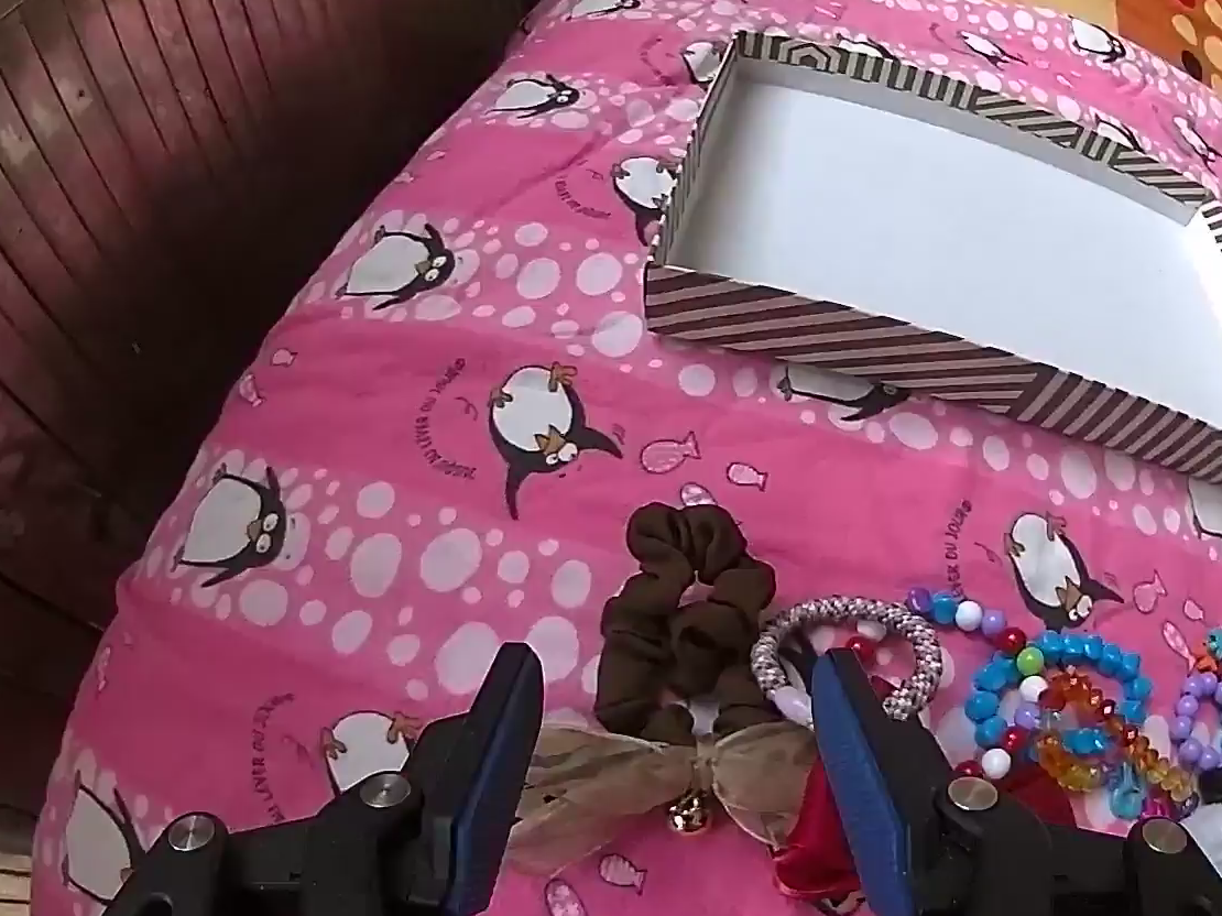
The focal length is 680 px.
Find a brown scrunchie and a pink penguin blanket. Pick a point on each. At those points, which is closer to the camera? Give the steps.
Brown scrunchie: pixel (691, 651), depth ~ 18.0 cm
Pink penguin blanket: pixel (422, 477), depth ~ 22.3 cm
Compare the depths: 18.0 < 22.3
Closer to the camera: brown scrunchie
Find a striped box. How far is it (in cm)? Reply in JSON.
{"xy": [704, 308], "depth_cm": 23.4}
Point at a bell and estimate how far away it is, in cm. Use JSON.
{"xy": [685, 815], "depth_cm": 17.1}
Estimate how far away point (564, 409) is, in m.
0.24
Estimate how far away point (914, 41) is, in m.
0.39
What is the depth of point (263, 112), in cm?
31.5
